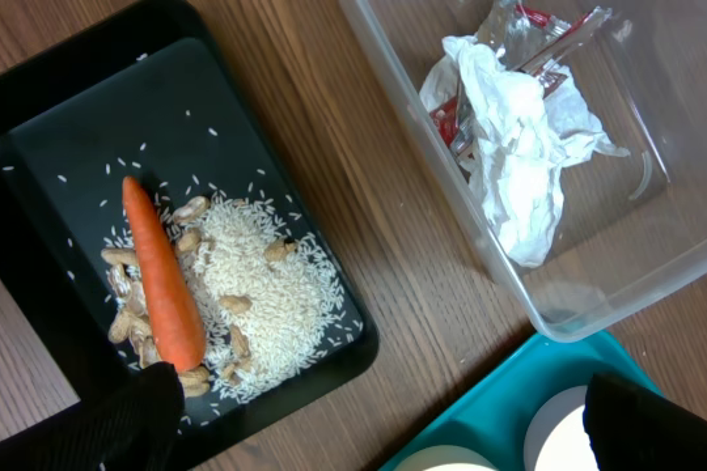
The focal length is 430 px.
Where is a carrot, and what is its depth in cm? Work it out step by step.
Position in the image: (172, 308)
Endpoints: (132, 176), (190, 369)
Size in the image = √((190 - 132)² + (369 - 176)²) = 202 px
Physical size ≈ 13.5 cm
Depth = focal length · physical size / size in the image = 430 · 13.5 / 202 = 28.7 cm
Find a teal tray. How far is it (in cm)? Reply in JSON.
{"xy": [483, 424], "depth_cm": 32.8}
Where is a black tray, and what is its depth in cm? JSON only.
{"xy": [64, 115], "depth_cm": 28.9}
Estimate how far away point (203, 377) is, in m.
0.301
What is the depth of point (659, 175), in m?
0.324
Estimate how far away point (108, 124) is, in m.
0.292
